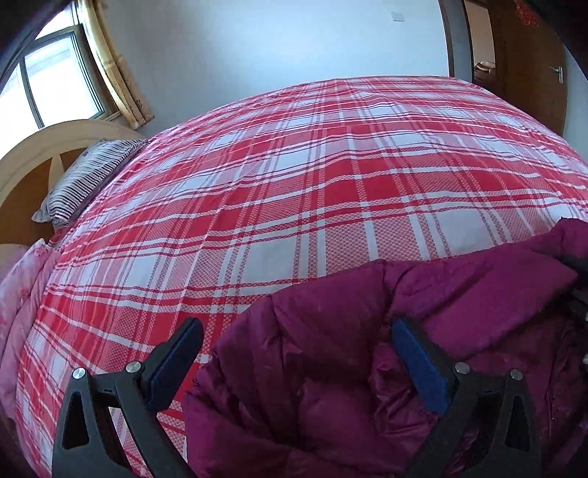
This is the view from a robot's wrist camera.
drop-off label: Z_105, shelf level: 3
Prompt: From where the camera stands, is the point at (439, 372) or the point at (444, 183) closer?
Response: The point at (439, 372).

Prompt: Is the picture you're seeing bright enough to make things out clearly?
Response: Yes, it's well lit

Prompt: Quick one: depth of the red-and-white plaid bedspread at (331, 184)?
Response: 22.9 centimetres.

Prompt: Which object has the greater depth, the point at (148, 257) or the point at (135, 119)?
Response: The point at (135, 119).

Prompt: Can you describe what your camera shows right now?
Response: Dark gripper fingers are over a crumpled purple garment on a bed with a red-and-white plaid cover, with a window to the left and a doorway at the back right.

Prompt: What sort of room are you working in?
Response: A bedroom

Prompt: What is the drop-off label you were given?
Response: Z_105

